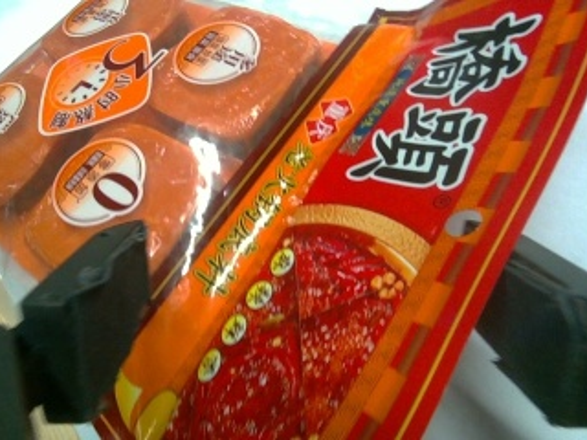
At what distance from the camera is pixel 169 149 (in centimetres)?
13.6

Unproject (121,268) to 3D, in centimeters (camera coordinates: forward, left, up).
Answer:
(7.7, 3.4, -1.0)

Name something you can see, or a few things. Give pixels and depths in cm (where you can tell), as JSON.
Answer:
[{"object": "sachet", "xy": [391, 266], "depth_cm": 9.7}, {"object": "clear pack", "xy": [107, 129]}]

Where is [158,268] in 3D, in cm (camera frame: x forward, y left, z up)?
(11.7, 4.1, -1.5)

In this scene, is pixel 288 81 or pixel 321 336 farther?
pixel 288 81

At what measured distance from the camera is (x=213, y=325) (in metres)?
0.112

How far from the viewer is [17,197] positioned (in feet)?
0.467

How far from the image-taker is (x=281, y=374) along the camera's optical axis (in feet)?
0.321

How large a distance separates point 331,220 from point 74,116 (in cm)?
11.0

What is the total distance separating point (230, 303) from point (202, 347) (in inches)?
0.56

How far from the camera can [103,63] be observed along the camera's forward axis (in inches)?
6.20

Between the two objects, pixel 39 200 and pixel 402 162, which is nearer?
pixel 402 162

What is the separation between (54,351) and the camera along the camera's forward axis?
0.063 metres

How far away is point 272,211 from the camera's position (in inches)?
4.93

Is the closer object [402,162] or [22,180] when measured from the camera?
[402,162]

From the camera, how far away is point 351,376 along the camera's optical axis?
0.298ft

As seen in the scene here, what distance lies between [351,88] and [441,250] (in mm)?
72

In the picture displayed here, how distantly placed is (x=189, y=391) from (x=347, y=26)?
0.159 metres
